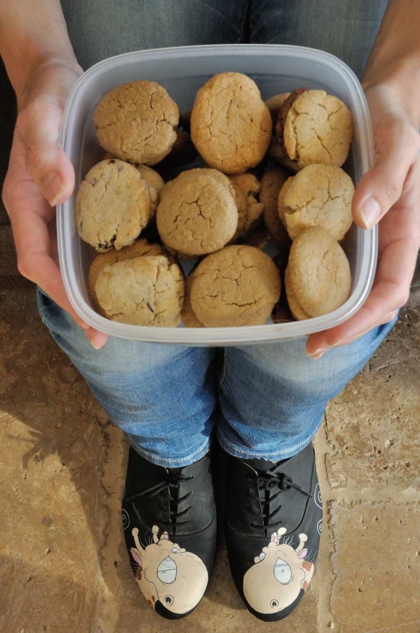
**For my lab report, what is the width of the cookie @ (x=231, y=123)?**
2.0 in

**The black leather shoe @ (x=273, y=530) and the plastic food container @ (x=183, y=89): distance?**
15.2 in

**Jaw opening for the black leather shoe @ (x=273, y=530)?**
3.3 in

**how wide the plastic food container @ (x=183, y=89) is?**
9.3 in

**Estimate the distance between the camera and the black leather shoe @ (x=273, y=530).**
27.9 in

